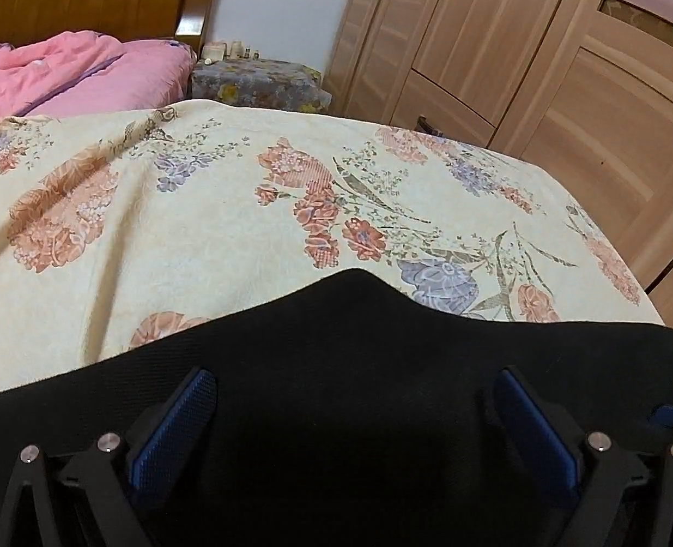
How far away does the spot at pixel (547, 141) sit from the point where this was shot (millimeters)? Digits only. 448
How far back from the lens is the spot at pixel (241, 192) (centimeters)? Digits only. 21.7
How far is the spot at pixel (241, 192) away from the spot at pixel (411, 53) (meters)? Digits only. 0.851
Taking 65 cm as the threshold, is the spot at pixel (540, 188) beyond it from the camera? no
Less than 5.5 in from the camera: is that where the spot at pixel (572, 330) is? no
